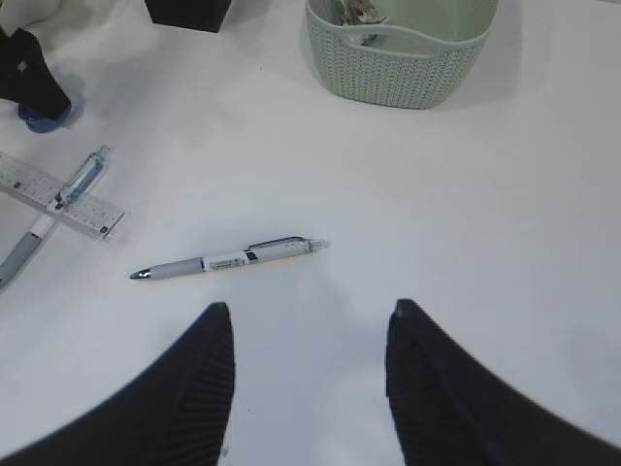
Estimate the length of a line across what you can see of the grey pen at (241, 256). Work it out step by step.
Real size: about 14.8 cm
Edge pixels: (132, 278), (322, 240)
Apparent size = sqrt((322 - 132)^2 + (278 - 240)^2) = 194 px
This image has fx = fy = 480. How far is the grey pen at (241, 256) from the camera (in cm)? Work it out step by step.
Distance from the camera = focal length * real size / apparent size = 480 * 14.8 / 194 = 36.6 cm
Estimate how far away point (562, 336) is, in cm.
34.3
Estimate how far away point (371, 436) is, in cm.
31.5
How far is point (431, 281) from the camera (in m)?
0.364
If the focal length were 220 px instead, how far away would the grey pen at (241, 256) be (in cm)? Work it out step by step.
Distance from the camera = focal length * real size / apparent size = 220 * 14.8 / 194 = 16.8 cm
